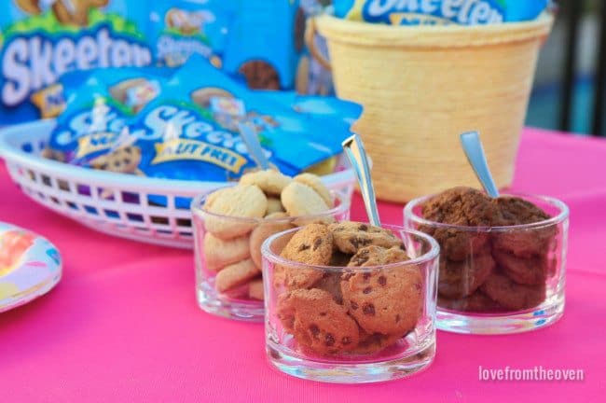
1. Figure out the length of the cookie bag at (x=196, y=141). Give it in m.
0.152 m
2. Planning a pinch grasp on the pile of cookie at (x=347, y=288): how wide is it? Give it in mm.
87 mm
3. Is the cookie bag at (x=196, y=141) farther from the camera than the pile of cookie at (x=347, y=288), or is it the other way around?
The cookie bag
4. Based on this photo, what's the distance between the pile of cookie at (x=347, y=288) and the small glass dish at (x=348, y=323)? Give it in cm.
2.0 cm
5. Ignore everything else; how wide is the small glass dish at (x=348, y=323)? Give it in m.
0.098 m
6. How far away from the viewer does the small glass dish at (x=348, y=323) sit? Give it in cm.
73.8 cm
